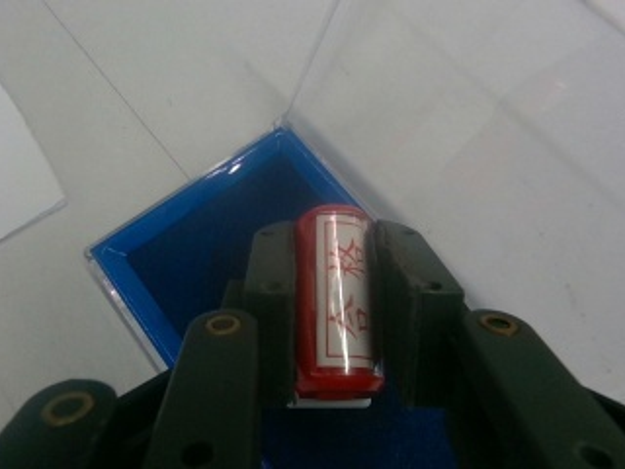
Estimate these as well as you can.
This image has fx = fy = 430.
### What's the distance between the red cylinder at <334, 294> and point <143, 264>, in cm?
~8.7 cm

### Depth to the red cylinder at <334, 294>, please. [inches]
2.9 in or so.

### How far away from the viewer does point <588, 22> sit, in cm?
I'd estimate 22.0 cm.

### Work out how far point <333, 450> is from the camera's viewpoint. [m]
That's 0.124 m.

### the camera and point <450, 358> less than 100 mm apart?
Yep

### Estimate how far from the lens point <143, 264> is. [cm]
About 13.7 cm.

